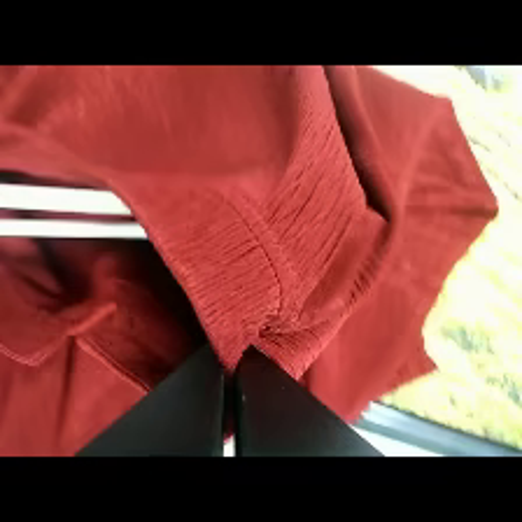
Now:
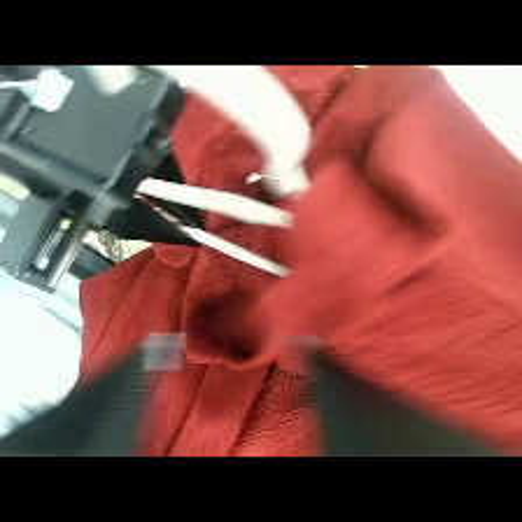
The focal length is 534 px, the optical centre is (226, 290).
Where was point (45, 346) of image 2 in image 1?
out of view
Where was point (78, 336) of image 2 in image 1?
out of view
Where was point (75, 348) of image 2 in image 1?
out of view
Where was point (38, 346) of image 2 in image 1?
out of view
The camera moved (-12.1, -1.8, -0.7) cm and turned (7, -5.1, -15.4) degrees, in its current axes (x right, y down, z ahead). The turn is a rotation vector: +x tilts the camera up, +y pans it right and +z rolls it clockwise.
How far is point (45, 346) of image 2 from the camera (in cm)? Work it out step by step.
Match in image 1: out of view, so can't triangulate
Depth by eye ≈ 47.7 cm
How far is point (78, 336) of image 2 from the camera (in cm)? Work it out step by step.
Match in image 1: out of view, so can't triangulate
Depth by eye ≈ 47.0 cm
